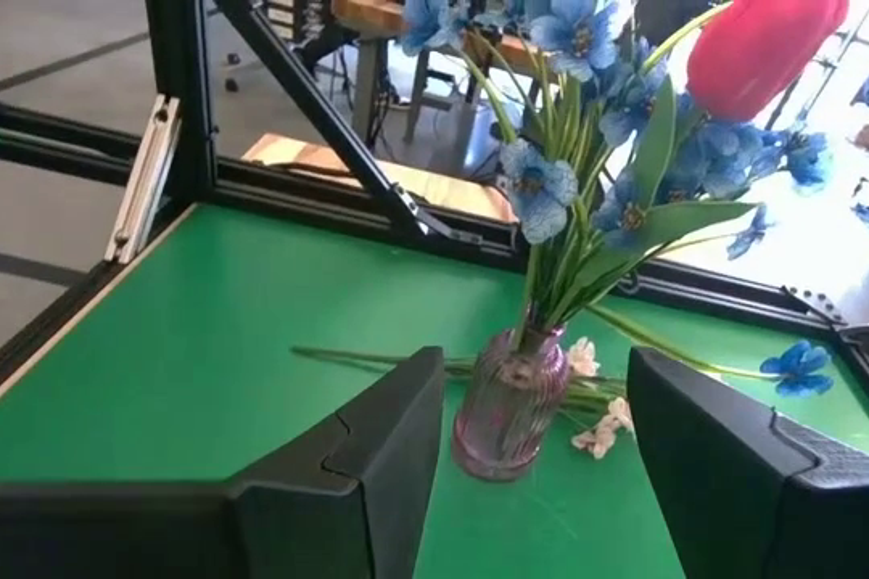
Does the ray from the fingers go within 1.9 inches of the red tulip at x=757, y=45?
nope
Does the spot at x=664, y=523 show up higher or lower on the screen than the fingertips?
lower
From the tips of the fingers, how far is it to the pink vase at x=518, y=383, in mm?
206 millimetres
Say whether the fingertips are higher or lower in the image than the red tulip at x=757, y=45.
lower
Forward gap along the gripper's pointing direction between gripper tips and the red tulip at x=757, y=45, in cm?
6.5 centimetres
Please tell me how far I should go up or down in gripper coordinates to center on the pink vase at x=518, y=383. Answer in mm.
109 millimetres down
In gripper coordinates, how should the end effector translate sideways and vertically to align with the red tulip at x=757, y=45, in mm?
62 millimetres to the right and 67 millimetres up
